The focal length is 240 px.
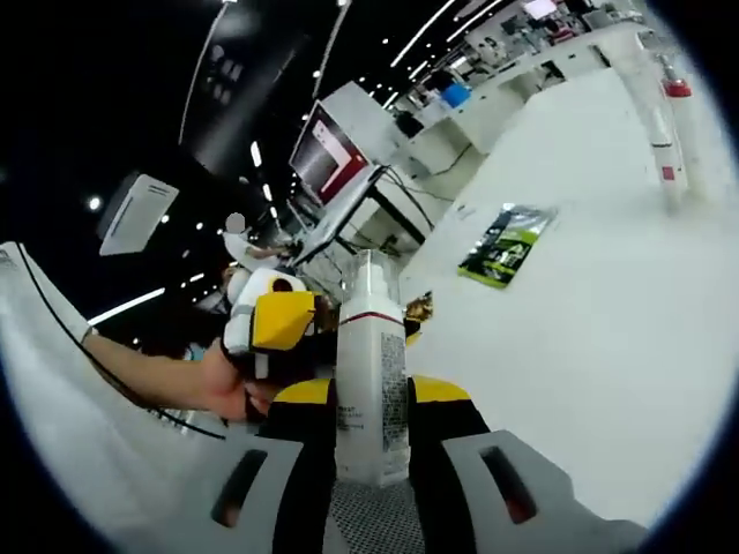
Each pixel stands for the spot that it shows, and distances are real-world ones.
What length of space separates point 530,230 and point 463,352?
195 mm

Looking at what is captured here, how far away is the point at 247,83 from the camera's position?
0.442 meters

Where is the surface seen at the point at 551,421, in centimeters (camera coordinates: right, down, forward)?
(14.1, 11.8, 12.5)

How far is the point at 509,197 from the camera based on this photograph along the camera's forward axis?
38.3 cm

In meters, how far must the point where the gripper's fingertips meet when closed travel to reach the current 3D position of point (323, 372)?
0.072

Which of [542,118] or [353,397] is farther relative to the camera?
[542,118]

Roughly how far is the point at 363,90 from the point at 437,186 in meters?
2.711

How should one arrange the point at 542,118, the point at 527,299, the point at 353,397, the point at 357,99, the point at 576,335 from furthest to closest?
1. the point at 357,99
2. the point at 542,118
3. the point at 527,299
4. the point at 576,335
5. the point at 353,397

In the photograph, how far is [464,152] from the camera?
3.381 meters

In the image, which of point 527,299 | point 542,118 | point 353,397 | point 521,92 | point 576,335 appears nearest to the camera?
point 353,397

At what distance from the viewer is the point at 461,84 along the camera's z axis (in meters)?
2.202

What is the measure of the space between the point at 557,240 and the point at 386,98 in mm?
5733

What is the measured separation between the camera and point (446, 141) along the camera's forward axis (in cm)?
324.5

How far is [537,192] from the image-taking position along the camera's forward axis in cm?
32.5

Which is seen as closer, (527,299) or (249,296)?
(249,296)

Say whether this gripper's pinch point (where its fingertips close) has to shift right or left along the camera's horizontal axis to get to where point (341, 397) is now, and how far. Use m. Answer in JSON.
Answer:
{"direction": "left", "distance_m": 0.024}

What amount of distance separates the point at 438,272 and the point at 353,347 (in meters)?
0.334

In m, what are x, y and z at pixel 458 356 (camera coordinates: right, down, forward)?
(0.100, 0.096, 0.257)

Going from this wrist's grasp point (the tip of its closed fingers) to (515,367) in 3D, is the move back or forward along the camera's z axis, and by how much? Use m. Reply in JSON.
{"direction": "forward", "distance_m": 0.062}

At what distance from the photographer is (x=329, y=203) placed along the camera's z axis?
2.547 ft

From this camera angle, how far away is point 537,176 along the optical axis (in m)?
0.351

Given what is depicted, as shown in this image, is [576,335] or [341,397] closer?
[341,397]

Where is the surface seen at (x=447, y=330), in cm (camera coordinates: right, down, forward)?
(9.9, 7.6, 30.1)

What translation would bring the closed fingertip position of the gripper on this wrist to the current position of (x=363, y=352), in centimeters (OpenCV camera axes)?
(-1.5, -2.2, -3.0)

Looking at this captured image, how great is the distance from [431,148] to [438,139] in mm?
195

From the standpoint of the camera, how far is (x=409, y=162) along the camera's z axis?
407.6 cm

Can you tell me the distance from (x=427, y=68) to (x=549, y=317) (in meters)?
6.403
